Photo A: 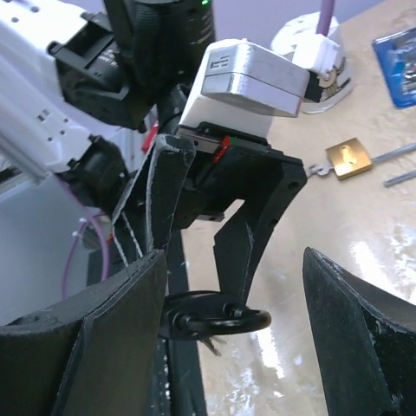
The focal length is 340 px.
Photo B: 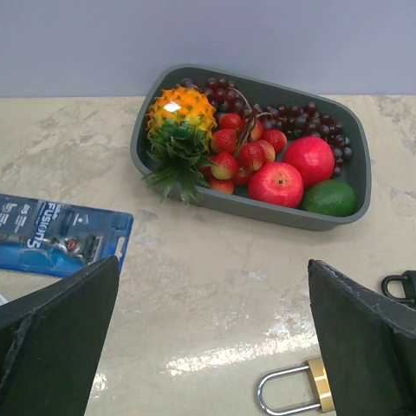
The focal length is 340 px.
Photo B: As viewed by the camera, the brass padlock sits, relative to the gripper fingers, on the right.
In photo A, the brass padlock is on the right.
